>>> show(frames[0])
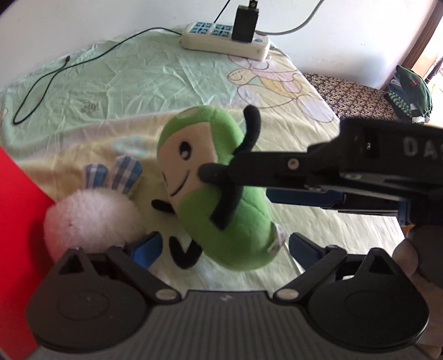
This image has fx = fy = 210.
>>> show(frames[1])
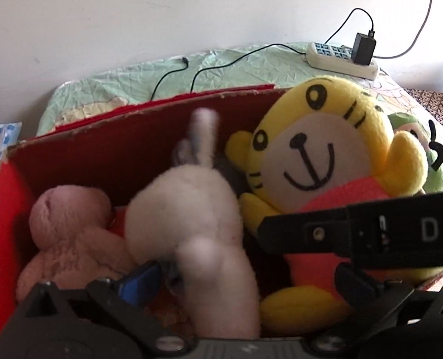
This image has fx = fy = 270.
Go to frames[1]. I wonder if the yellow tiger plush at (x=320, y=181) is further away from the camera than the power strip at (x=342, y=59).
nope
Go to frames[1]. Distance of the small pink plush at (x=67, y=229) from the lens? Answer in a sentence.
The distance from the camera to the small pink plush at (x=67, y=229) is 6 inches.
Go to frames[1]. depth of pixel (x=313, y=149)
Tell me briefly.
Pixel (x=313, y=149) sits 6 inches from the camera.
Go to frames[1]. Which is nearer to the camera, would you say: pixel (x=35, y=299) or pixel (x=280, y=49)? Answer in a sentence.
Weighing pixel (x=35, y=299) against pixel (x=280, y=49) for camera distance, the nearer is pixel (x=35, y=299).
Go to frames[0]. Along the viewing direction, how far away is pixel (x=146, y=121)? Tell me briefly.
The distance between the lens and pixel (x=146, y=121) is 10 inches.
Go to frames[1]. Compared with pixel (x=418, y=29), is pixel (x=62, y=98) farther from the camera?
nope
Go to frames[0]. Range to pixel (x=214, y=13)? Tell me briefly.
Pixel (x=214, y=13) appears at a camera distance of 15 inches.
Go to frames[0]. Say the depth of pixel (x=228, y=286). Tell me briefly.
The photo places pixel (x=228, y=286) at a depth of 7 inches.
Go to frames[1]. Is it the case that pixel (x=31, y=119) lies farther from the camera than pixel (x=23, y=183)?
yep
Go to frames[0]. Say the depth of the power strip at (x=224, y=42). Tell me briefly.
The depth of the power strip at (x=224, y=42) is 12 inches.
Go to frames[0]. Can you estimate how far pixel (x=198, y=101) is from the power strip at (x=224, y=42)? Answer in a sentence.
Taking depth into account, the power strip at (x=224, y=42) and pixel (x=198, y=101) are 6 inches apart.
